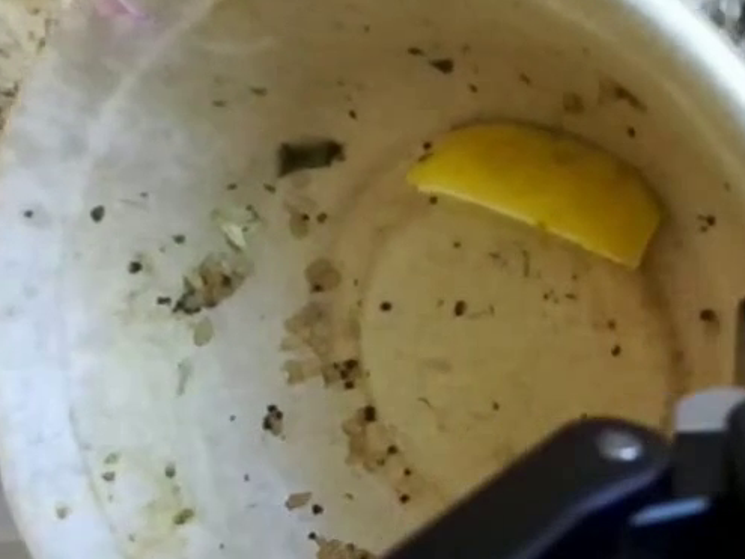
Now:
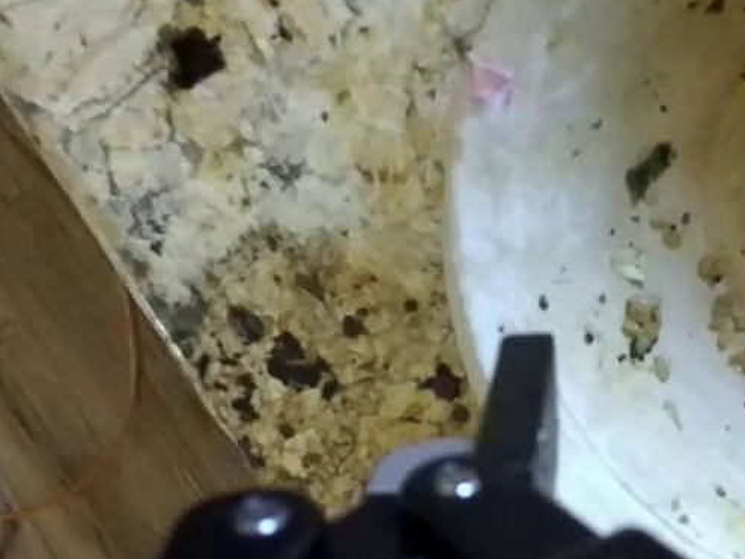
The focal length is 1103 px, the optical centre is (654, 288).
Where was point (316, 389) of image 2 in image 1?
hidden
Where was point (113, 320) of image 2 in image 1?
hidden
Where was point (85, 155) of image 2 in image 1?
out of view
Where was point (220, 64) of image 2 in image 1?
out of view
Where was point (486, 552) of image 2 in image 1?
on the gripper
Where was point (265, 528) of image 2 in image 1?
on the gripper
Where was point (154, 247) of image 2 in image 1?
out of view
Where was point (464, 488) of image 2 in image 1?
on the gripper
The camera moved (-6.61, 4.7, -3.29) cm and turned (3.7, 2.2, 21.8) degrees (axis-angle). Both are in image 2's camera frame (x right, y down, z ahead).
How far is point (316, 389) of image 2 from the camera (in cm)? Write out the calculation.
In image 1: hidden, so can't triangulate
Depth ≈ 34.5 cm
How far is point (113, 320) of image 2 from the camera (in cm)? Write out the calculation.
In image 1: hidden, so can't triangulate
Depth ≈ 154.9 cm
